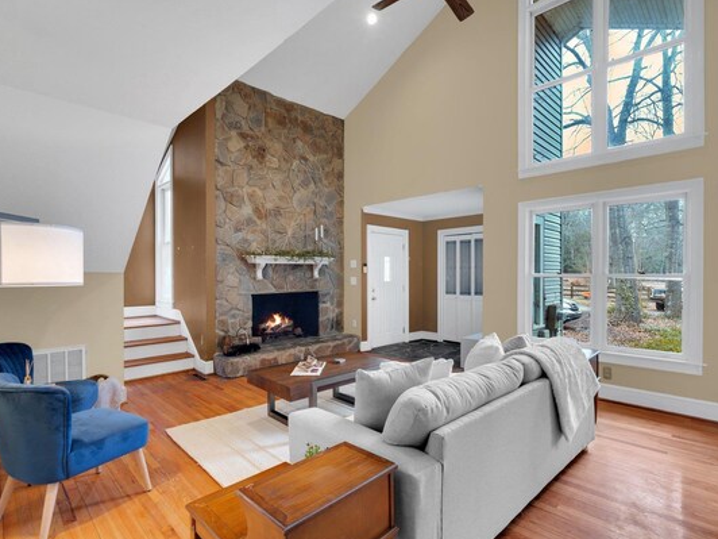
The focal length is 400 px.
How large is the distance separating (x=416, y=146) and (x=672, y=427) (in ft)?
13.8

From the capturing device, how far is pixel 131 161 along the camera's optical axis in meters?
2.96

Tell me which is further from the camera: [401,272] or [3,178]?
[401,272]

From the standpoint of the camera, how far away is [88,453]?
2.05 metres

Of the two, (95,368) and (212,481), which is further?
(95,368)

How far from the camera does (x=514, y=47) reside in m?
4.64

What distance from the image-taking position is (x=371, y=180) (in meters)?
6.26

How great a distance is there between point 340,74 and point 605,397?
17.4ft

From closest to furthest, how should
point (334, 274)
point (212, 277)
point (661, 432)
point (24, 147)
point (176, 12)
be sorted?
point (176, 12) < point (24, 147) < point (661, 432) < point (212, 277) < point (334, 274)

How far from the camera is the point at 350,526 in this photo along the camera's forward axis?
48.4 inches

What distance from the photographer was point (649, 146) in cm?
375

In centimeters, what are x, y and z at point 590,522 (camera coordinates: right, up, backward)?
(120, -131, -207)

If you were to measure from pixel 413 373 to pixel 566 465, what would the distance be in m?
1.51

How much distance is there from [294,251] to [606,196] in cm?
390

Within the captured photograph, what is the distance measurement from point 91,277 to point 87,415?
5.89 feet

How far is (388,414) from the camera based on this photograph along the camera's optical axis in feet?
5.93

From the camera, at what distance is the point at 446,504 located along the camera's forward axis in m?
1.55

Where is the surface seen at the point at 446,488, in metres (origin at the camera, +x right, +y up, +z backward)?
(0.34, -0.85, -1.54)

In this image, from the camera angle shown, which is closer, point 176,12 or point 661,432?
point 176,12

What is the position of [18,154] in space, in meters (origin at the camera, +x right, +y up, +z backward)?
(-2.20, 0.74, -2.58)

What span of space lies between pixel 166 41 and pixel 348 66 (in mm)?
4029

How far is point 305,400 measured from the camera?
4.00 metres

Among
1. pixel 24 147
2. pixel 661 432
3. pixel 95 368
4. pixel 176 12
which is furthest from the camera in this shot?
pixel 95 368
